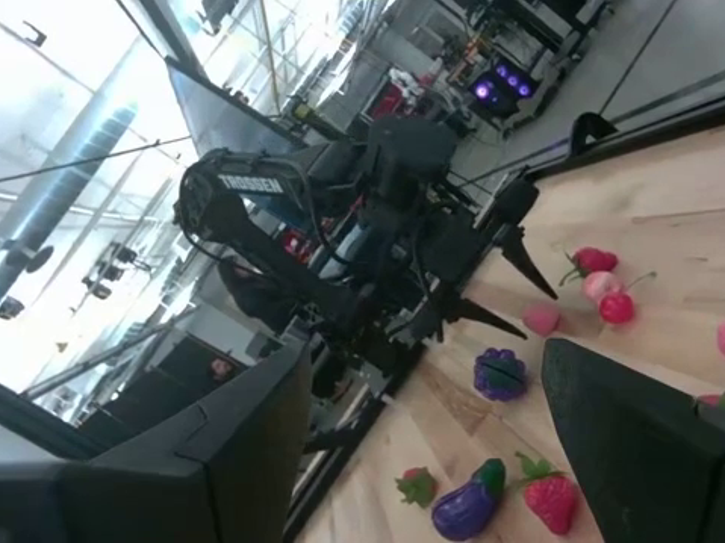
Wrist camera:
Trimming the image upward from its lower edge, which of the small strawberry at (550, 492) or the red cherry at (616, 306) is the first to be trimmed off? The small strawberry.
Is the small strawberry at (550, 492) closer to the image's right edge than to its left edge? Yes.
